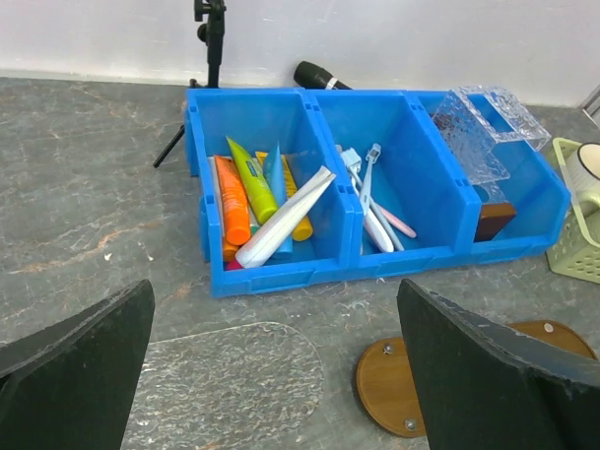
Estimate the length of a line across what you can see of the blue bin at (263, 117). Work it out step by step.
Actual size: about 24.6 cm
Opposite edges: (257, 90), (289, 288)
Apparent size = sqrt((289 - 257)^2 + (288 - 90)^2) = 201 px
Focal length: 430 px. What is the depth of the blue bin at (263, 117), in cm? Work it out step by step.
Depth = focal length * actual size / apparent size = 430 * 24.6 / 201 = 52.6 cm
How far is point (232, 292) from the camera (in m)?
0.465
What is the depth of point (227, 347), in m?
0.454
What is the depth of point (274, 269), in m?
0.455
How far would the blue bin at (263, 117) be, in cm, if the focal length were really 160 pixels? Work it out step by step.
Depth = focal length * actual size / apparent size = 160 * 24.6 / 201 = 19.6 cm
